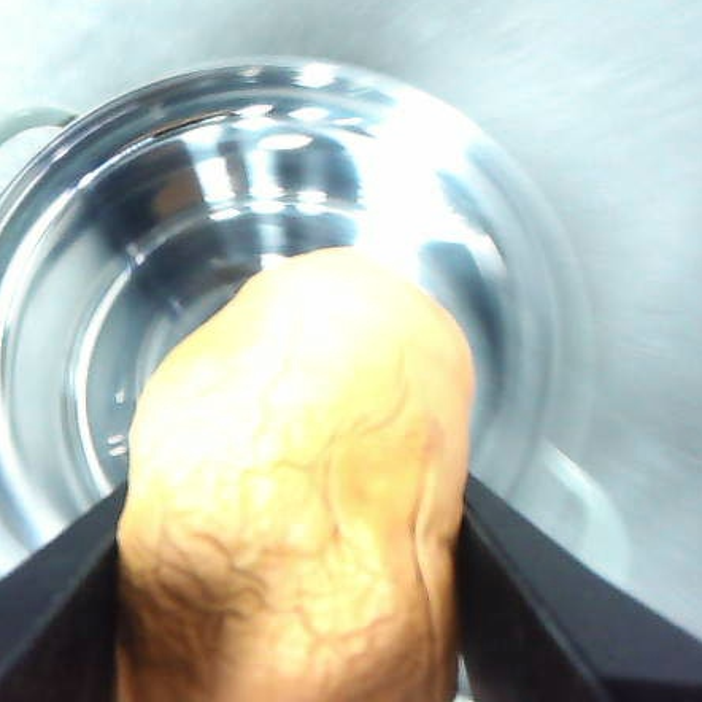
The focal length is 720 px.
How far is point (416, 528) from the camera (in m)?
0.088
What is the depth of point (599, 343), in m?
0.398
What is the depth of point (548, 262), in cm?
26.6
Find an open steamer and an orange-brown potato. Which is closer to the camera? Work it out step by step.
Open steamer: pixel (175, 277), depth ≈ 37.2 cm
Orange-brown potato: pixel (294, 480), depth ≈ 8.5 cm
Compare the depths: 8.5 < 37.2
Closer to the camera: orange-brown potato
